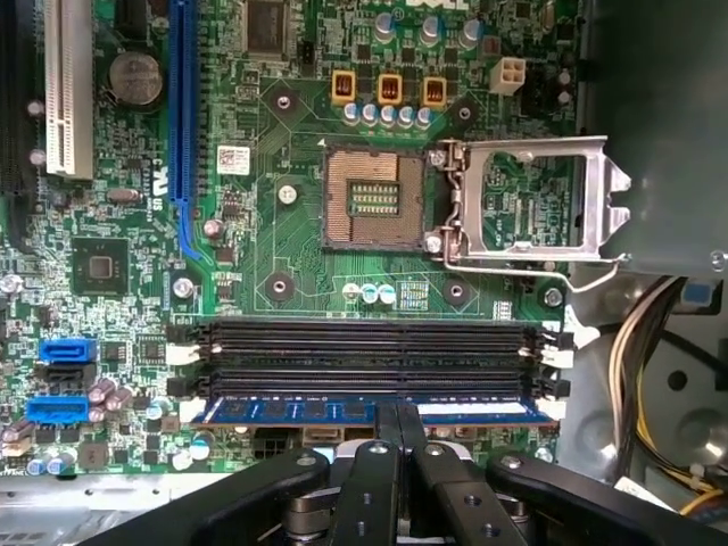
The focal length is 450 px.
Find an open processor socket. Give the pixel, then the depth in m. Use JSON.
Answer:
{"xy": [364, 199], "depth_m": 0.187}

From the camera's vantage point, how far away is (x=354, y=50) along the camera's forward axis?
0.183 meters

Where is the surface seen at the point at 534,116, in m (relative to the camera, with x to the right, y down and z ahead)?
(0.072, -0.069, 0.190)

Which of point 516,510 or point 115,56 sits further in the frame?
point 115,56

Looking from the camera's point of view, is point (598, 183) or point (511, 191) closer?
point (598, 183)

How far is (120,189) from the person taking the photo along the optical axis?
0.177m

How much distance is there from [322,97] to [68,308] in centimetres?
13.5

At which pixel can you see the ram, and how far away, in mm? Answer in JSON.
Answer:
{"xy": [295, 410], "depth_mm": 176}

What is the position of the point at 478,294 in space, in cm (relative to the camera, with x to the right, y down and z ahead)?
(4.9, 0.7, 19.5)

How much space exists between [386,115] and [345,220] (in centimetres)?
4.5

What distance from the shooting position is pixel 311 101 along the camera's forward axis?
0.602 feet

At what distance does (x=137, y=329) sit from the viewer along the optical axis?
0.184 m

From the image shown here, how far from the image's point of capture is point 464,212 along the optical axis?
0.185 meters

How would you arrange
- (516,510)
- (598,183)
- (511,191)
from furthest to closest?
(511,191)
(598,183)
(516,510)

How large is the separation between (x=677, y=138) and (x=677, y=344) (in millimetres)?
112

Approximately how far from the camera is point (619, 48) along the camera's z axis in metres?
0.181

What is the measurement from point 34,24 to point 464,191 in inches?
7.00

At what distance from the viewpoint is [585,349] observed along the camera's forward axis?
0.210m

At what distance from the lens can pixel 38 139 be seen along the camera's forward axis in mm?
169
